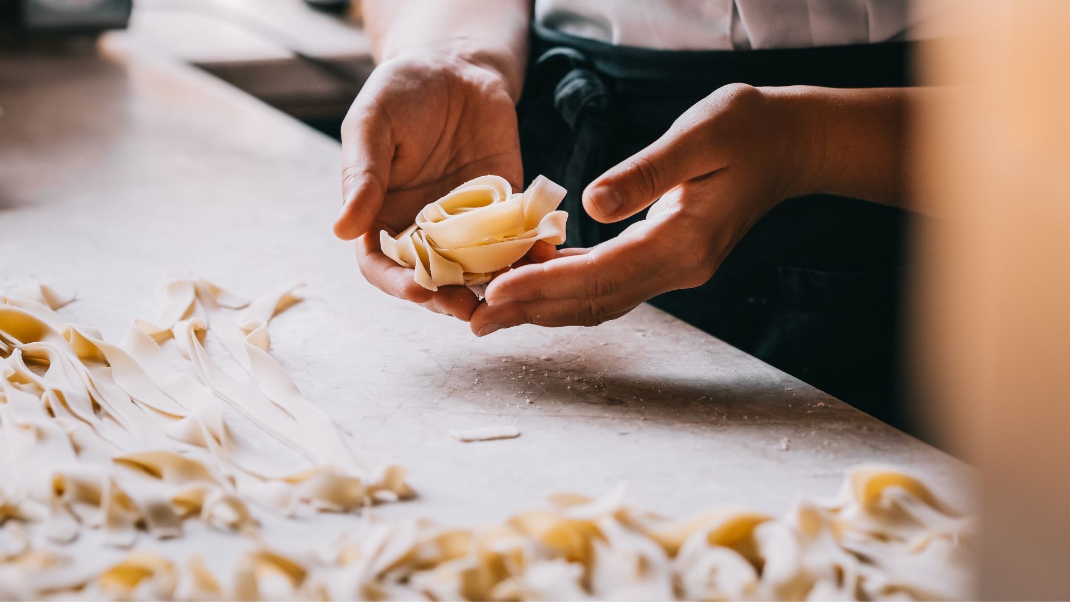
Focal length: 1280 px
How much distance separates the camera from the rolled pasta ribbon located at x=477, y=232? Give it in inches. About 23.5in
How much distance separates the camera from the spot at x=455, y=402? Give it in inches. About 22.2in
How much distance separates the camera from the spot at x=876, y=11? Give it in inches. About 25.1in
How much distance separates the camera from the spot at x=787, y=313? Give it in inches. About 26.9in
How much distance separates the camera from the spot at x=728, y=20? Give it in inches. About 26.0in
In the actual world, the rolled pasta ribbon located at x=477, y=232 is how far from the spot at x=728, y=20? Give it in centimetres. About 18.1cm
